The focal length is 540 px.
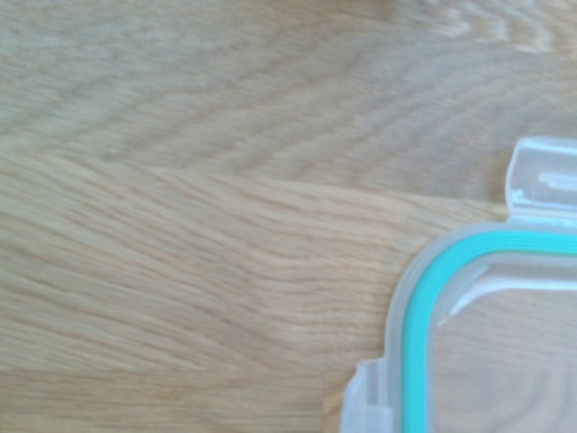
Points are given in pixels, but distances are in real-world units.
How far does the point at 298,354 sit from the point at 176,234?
46 millimetres

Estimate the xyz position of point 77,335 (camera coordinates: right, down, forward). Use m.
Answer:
(-0.052, 0.027, 0.130)

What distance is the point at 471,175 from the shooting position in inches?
6.63

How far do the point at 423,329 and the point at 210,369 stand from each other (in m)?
0.061

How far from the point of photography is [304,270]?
14.9 cm

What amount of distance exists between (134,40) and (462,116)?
0.099 metres

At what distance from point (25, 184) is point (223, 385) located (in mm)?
69

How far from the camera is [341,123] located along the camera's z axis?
157 mm

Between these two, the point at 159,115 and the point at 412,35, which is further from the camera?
the point at 412,35

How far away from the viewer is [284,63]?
15.4cm

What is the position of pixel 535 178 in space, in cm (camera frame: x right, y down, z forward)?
(7.7, -1.4, 17.6)

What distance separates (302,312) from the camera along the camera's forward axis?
0.483 ft

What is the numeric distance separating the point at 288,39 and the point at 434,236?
7.2 cm

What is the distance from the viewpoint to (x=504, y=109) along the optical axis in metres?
0.175

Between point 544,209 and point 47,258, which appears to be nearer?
point 47,258

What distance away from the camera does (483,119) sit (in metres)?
0.172

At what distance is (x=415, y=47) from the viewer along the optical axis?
168 mm

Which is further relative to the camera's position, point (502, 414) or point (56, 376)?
point (502, 414)

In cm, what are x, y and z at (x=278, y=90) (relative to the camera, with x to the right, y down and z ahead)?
(-0.5, -3.7, 15.3)

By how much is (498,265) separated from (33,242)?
0.428 feet

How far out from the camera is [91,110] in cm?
13.7
